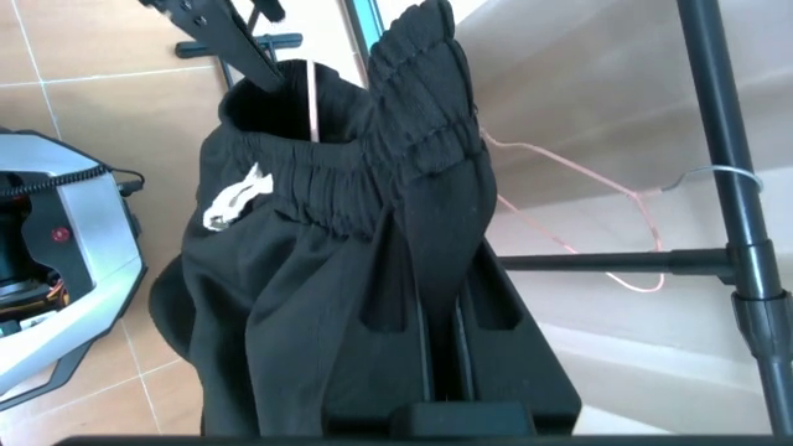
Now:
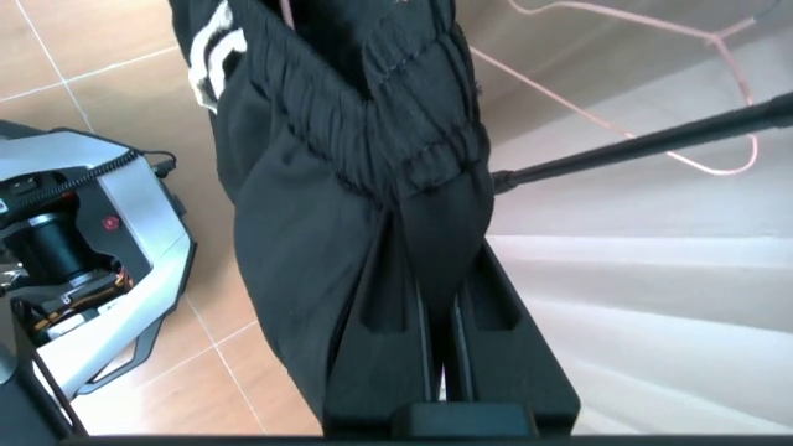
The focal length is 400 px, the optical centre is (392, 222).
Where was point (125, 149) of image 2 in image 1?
[94, 163]
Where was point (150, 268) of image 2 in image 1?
[92, 287]
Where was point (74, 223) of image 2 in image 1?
[20, 229]
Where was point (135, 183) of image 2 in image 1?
[96, 199]
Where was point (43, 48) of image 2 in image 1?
[28, 47]
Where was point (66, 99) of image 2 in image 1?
[39, 100]
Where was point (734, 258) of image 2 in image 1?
[643, 361]
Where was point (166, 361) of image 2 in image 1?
[83, 387]
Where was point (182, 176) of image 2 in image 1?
[147, 196]
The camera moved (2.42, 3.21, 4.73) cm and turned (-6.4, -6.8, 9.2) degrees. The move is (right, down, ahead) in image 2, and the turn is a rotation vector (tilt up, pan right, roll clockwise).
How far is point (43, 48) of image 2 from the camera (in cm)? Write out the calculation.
In image 1: (28, 47)
Lens distortion: small
With the camera's turn undone = (28, 47) rotated by (6.4, 6.8, -9.2) degrees = (68, 67)
Parallax in x = 68 - 43 = 25 px
Pixels from centre = 68 - 392 = -324 px
Depth = (focal length * move right - pixels from centre * move ahead) / parallax = (400 * 2.42 - (-324) * 4.73) / 25 = (968 - (-1532.52)) / 25 = 2500.52 / 25 = 100.0 cm
